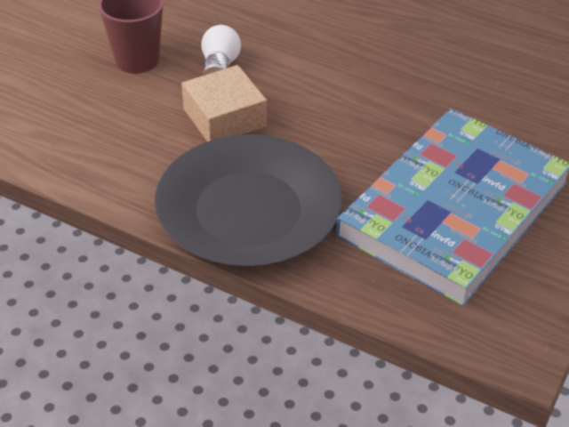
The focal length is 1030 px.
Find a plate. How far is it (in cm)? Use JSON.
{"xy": [248, 199], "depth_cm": 99.8}
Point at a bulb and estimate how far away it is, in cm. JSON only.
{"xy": [220, 48], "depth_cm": 111.7}
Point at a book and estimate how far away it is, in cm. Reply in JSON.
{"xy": [453, 205], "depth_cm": 96.8}
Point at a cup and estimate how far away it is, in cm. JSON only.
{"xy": [134, 35], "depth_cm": 109.5}
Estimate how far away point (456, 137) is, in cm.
103.5
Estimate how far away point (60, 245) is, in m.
1.955
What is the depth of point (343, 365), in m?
1.767
